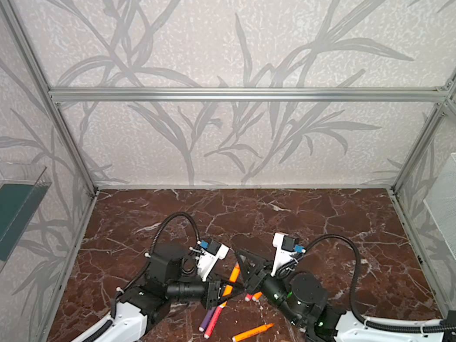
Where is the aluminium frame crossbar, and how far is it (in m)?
(57, 96), 0.956 m
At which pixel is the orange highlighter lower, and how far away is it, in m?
(244, 334), 0.878 m
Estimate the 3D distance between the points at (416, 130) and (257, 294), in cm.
83.9
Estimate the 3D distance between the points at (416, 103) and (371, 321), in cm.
78.5
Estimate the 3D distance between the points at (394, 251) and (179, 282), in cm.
75.5
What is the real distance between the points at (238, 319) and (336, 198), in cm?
60.6
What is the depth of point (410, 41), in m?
0.878
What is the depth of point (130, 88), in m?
0.964
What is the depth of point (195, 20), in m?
0.834
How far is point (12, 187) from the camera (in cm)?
77.9
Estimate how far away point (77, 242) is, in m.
1.122
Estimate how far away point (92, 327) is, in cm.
52.1
